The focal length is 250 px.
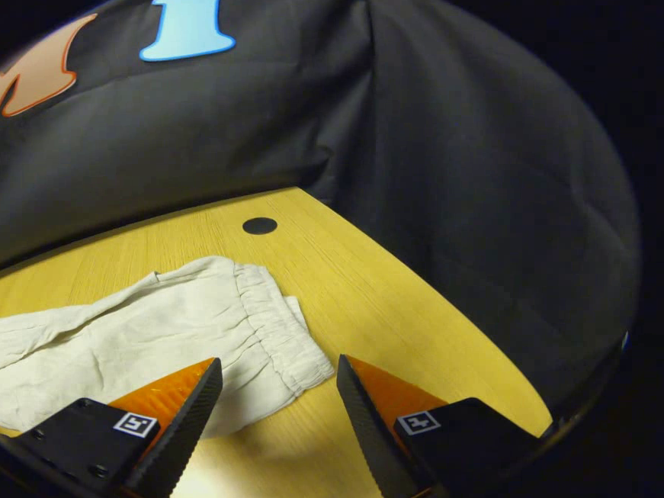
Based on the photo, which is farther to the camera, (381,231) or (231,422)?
(381,231)

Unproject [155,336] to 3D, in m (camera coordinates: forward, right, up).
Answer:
(0.163, -0.154, -0.090)

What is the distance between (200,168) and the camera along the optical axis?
1.134 ft

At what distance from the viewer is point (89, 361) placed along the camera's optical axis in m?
0.11

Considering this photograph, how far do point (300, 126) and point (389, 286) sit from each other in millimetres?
378

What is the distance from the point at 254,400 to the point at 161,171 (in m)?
0.38

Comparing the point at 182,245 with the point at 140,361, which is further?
the point at 182,245

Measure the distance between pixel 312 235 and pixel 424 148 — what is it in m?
0.40

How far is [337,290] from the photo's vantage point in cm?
27.6

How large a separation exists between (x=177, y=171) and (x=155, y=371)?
1.114 ft

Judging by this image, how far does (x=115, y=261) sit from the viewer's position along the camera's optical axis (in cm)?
25.3

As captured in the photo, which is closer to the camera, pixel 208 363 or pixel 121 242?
pixel 208 363

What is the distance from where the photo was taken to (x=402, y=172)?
57.3cm

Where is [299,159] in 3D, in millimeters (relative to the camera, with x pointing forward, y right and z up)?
(471, -58, 209)

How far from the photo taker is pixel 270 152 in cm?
41.9

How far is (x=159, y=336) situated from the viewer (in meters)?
0.16

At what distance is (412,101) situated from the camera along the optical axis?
486 mm
